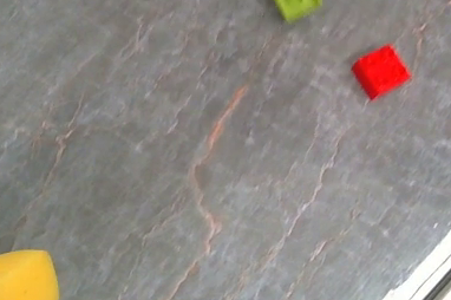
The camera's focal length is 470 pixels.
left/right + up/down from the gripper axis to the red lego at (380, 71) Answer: 72 millimeters to the right, 61 millimeters down
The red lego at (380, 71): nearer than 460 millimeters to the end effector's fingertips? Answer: Yes
